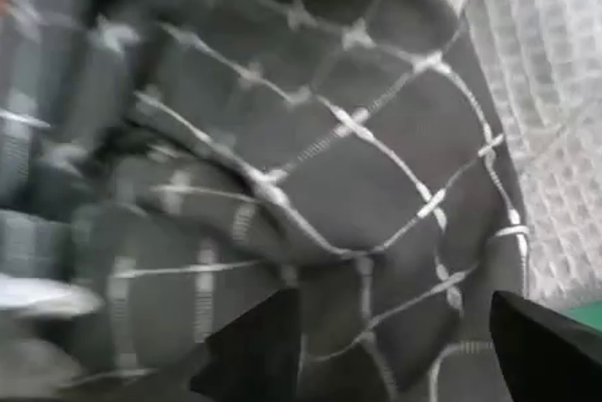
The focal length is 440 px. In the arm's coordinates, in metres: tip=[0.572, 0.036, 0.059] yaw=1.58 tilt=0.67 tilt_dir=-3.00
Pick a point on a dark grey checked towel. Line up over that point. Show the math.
Dark grey checked towel: pixel (313, 189)
Going straight down, the gripper lands at: (401, 314)
Error right in the image: about -0.022 m
Error up in the image: about 0.031 m
Image right, in the arm's axes = (cos(yaw), sin(yaw)) = (cos(1.58), sin(1.58)) = (-0.009, 1.000)
Image up, in the arm's axes = (-sin(yaw), cos(yaw)) = (-1.000, -0.009)
Move = error right * image right + error up * image up = -0.022 * (-0.009, 1.000) + 0.031 * (-1.000, -0.009) = (-0.031, -0.022) m
New position = tip + move = (0.572, 0.036) + (-0.031, -0.022) = (0.541, 0.014) m
Length of the move = sqrt((-0.031)^2 + (-0.022)^2) = 0.038 m
Lined up before moving (within 0.02 m)? 0.038 >= 0.02, so no
